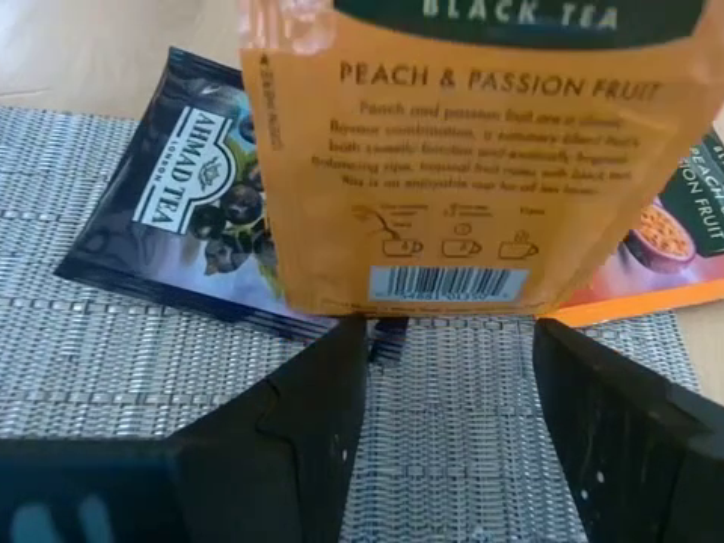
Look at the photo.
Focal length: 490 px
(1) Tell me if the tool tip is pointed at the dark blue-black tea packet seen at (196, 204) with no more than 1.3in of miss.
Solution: No.
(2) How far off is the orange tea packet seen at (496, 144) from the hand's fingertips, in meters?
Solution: 0.056
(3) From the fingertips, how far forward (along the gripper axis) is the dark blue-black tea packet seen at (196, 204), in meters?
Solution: 0.017
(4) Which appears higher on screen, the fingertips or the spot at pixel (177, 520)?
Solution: The fingertips.
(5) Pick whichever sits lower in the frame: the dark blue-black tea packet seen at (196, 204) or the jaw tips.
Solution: The jaw tips.
